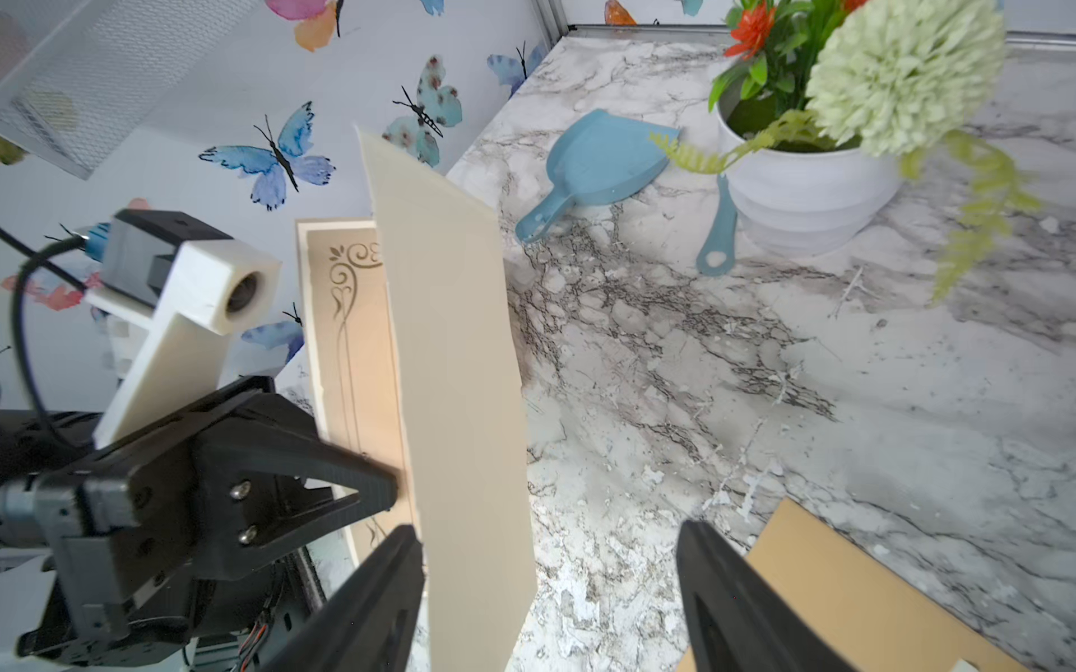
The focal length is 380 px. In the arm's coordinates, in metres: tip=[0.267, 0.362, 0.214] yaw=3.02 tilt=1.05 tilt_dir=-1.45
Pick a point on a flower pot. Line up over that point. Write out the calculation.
Flower pot: pixel (805, 199)
Spot straight below the gripper: (656, 567)
Offset right in the picture ≈ 0.130 m
Offset up in the picture ≈ 0.188 m
Picture right, in the arm's axes = (cos(yaw), sin(yaw)) = (cos(3.02), sin(3.02)) = (-0.993, 0.121)
Picture up, in the arm's axes = (-sin(yaw), cos(yaw)) = (-0.121, -0.993)
Move = offset right × picture right + offset up × picture up = 0.130 × (-0.993, 0.121) + 0.188 × (-0.121, -0.993) = (-0.152, -0.171) m
Goal = tip + move = (0.267, 0.362) + (-0.152, -0.171) = (0.115, 0.191) m
Length of the move = √((-0.152)² + (-0.171)²) = 0.229 m
Lined up already (within 0.02 m)? 0.229 ≥ 0.02, so no
